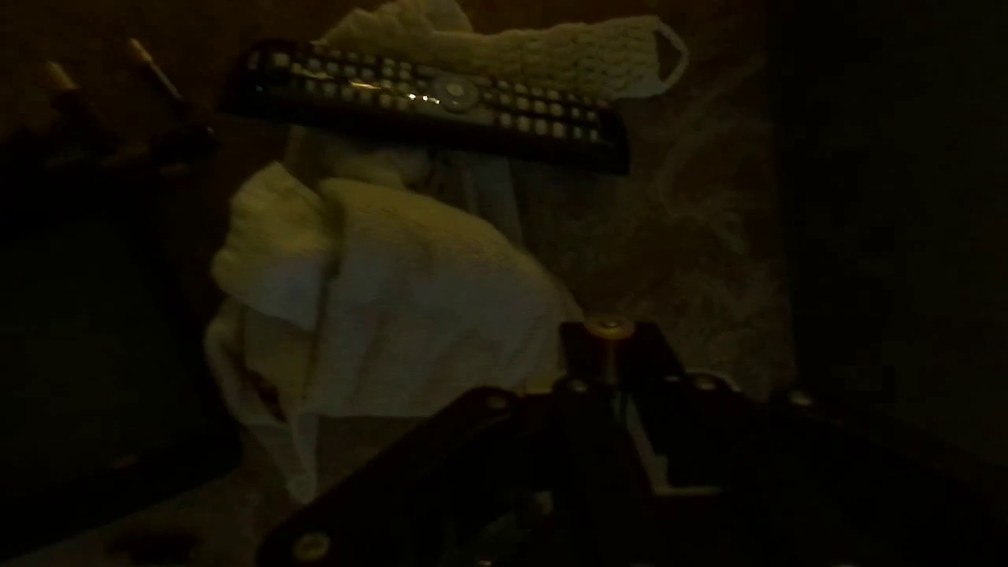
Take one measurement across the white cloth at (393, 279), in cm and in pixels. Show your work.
True span ≈ 16.9 cm
Edges: (214, 371), (493, 228)
Span in pixels = √((493 - 214)² + (371 - 228)²) = 314 px
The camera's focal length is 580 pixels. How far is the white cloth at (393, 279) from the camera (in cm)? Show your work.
Depth = focal length · true span / span in pixels = 580 · 16.9 / 314 = 31.2 cm
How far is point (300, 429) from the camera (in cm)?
31.1
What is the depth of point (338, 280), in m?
0.276
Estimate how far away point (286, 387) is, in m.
0.302
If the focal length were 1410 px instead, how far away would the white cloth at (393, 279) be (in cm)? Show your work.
Depth = focal length · true span / span in pixels = 1410 · 16.9 / 314 = 75.9 cm
